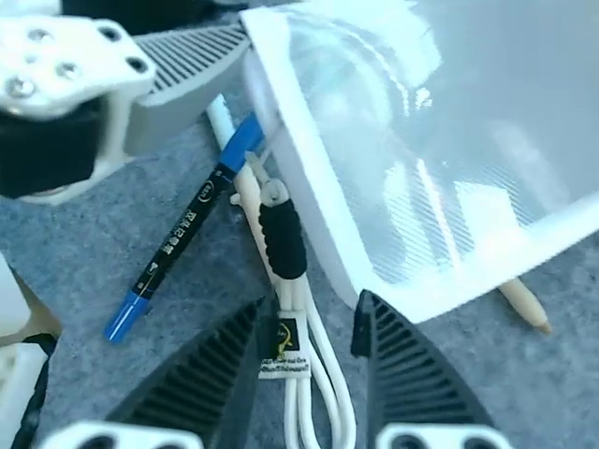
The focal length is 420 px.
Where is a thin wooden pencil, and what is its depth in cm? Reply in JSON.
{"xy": [523, 303], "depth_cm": 20.0}
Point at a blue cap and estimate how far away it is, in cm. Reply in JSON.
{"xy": [126, 317], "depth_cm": 19.9}
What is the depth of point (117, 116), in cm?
10.7
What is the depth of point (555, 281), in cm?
21.0
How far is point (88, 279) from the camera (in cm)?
21.2
